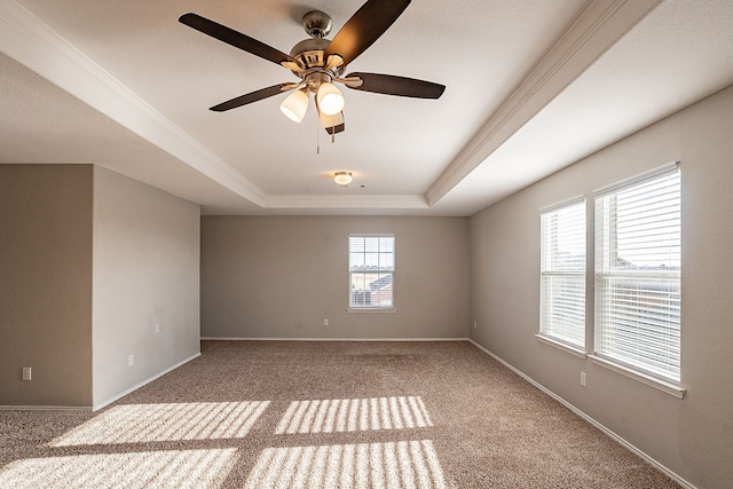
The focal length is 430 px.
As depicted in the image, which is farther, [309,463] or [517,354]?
[517,354]

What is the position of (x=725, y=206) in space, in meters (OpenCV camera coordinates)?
(1.90, -0.20, 2.27)

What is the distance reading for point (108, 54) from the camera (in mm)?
2297

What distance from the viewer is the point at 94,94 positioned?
2.48 m

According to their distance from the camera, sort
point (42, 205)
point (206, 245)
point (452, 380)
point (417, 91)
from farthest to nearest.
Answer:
point (206, 245), point (452, 380), point (42, 205), point (417, 91)

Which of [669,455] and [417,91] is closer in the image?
[417,91]

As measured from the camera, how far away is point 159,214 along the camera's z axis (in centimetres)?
516

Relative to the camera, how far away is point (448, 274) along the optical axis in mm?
7703

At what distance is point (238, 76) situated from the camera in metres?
2.55

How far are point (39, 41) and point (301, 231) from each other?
568cm

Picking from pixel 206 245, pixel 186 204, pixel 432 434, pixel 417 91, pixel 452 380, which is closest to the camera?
pixel 417 91

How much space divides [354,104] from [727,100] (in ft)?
7.01

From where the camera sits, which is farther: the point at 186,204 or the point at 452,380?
the point at 186,204

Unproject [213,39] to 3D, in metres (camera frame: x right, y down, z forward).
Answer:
(-0.76, -1.02, 2.14)

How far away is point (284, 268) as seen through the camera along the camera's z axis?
7609 mm

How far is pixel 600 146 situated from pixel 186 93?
3034mm

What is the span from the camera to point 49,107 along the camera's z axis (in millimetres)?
2504

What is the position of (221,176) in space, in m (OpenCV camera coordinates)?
(-1.60, -0.75, 4.75)

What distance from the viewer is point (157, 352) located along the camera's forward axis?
16.7ft

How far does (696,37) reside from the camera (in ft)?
5.76

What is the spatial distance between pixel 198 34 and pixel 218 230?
232 inches

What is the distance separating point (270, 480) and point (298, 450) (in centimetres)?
42

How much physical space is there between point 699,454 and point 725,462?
0.18 metres
